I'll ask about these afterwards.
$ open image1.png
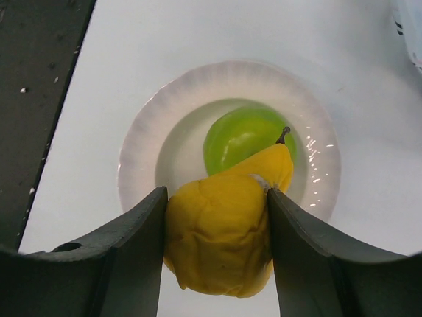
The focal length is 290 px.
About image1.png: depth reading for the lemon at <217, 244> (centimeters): 11.7
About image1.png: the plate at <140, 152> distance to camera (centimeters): 24.8
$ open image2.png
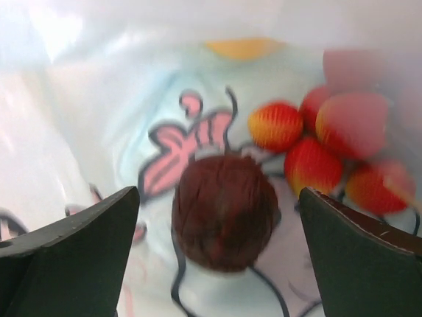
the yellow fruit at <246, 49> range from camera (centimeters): 24.3
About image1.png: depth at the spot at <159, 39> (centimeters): 26.9
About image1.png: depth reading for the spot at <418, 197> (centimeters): 33.8
